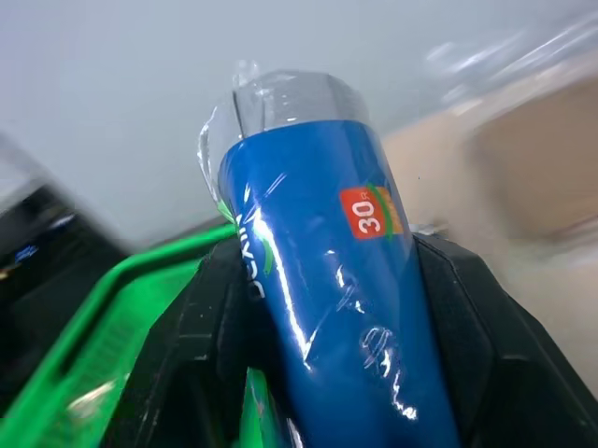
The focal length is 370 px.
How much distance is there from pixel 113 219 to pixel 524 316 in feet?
2.781

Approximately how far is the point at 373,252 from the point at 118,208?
2.635 ft

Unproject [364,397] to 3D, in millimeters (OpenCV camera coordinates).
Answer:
(11, 30, 63)

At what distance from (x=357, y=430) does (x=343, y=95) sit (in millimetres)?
78

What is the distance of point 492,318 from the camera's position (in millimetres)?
60

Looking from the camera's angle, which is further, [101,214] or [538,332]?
[101,214]

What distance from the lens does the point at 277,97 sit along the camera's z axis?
9.2 cm

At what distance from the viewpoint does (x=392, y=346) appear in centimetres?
6.5

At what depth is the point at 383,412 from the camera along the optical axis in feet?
0.204

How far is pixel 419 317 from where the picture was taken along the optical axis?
0.228 feet

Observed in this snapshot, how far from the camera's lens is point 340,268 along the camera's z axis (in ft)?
0.230

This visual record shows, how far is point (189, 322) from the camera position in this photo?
6.2cm

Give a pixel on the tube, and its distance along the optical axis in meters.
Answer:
[322, 271], 0.070 meters

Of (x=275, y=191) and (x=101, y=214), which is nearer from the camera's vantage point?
(x=275, y=191)

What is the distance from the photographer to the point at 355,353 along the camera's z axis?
65mm

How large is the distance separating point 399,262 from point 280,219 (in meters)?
0.025

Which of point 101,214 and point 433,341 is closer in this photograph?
point 433,341

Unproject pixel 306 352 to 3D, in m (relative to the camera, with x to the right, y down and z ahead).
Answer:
(0.001, 0.023, 0.067)
